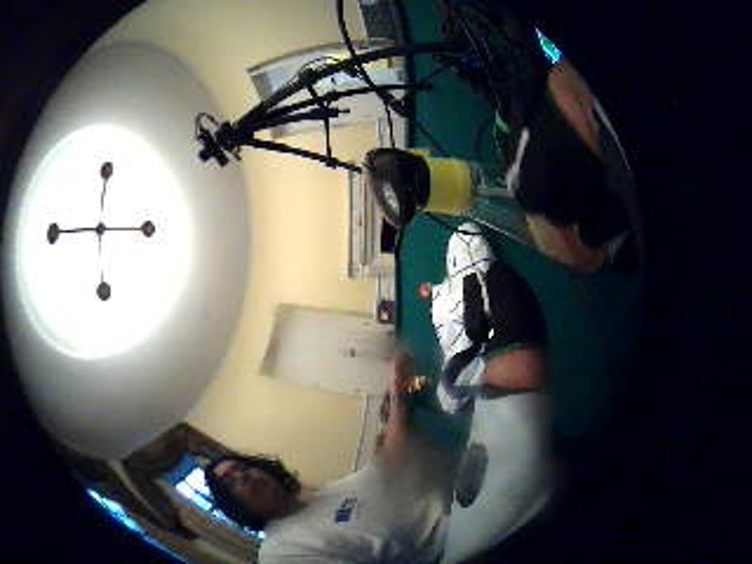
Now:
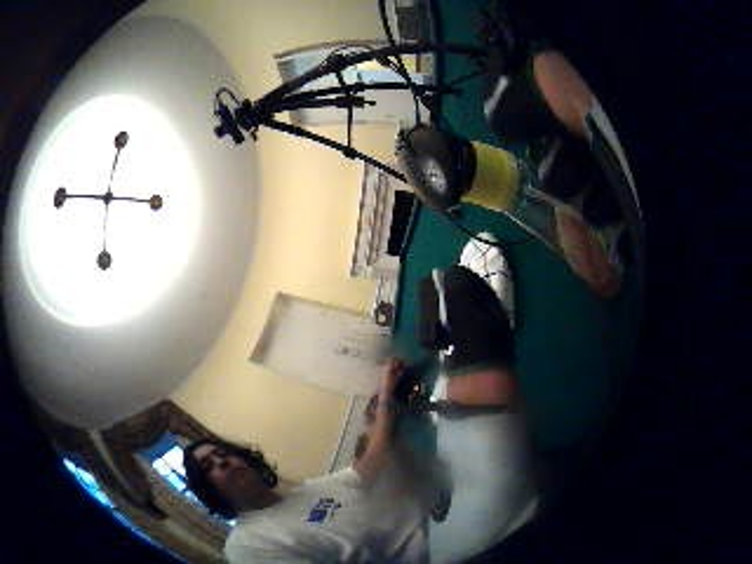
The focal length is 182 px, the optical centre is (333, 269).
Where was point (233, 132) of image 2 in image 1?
[216, 154]
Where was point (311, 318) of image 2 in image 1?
[315, 325]
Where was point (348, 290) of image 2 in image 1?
[349, 292]
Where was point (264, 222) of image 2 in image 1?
[257, 235]
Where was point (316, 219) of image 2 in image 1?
[307, 227]
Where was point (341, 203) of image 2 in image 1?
[331, 207]
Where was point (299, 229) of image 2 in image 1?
[292, 238]
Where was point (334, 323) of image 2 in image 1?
[338, 326]
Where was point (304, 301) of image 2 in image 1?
[306, 309]
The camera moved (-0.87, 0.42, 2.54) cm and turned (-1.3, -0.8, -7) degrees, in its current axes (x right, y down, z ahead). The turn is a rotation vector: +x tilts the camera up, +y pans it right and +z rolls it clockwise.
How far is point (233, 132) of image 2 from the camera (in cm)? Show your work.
Match in image 1: (216, 154)
Lens distortion: too large to triangulate
Depth by eye ~ 41.4 cm
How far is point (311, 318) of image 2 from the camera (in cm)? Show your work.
Match in image 1: (315, 325)
Lens distortion: small
Without the rotation = (315, 325) rotated by (1.3, 0.8, 7) degrees = (311, 318)
Parallax in x = 311 - 311 = 0 px, too small to triangulate
Depth by eye ~ 339.0 cm
